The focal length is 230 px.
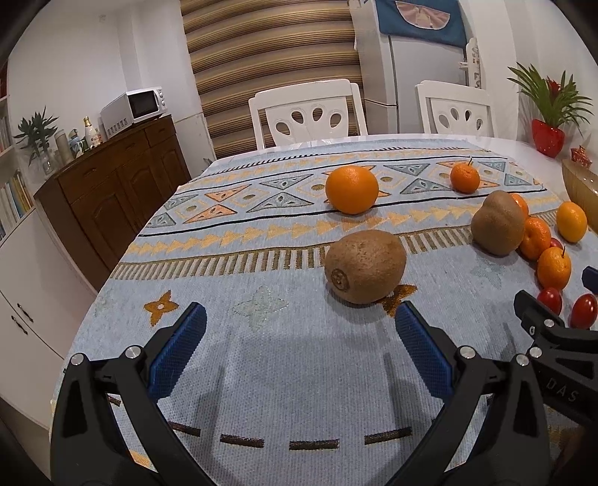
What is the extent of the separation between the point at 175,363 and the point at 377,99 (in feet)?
4.810

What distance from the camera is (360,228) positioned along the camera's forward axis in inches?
9.23

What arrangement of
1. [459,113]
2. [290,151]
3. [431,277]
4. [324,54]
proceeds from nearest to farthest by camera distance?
[431,277]
[290,151]
[459,113]
[324,54]

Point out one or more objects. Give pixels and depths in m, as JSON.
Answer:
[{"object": "patterned cloth", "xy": [262, 374], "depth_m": 0.129}, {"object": "orange", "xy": [351, 190], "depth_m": 0.231}]

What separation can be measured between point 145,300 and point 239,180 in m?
0.266

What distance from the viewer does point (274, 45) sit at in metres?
1.271

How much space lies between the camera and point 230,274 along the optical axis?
0.208m

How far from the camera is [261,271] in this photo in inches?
8.06

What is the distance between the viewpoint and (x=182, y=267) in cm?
22.8

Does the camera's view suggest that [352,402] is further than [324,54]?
No

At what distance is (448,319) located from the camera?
0.437 feet

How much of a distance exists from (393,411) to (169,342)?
121mm

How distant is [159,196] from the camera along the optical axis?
4.364ft

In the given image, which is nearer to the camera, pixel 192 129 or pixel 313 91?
pixel 313 91

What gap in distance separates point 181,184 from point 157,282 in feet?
5.476

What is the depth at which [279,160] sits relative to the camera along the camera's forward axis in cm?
45.3

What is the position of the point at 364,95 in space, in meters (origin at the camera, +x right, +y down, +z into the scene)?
(0.498, -1.105, 1.469)

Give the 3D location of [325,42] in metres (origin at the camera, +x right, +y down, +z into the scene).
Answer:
(0.197, -1.486, 1.260)
